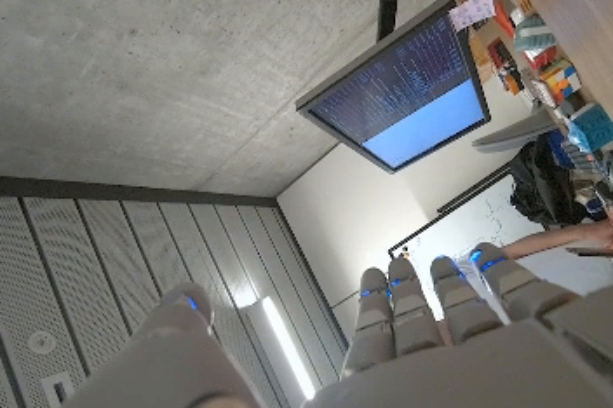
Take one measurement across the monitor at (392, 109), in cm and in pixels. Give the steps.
Physical span ~ 36.8 cm
Opposite edges: (345, 144), (471, 54)
Span in pixels = sqrt((471 - 345)**2 + (144 - 54)**2) = 155 px
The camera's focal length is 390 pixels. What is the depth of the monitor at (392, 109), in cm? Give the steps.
Depth = focal length * physical span / span in pixels = 390 * 36.8 / 155 = 92.6 cm
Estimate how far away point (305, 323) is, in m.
2.46
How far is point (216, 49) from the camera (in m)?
1.45
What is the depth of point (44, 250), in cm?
142.4
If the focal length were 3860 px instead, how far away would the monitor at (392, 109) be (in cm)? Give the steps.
Depth = focal length * physical span / span in pixels = 3860 * 36.8 / 155 = 916.4 cm
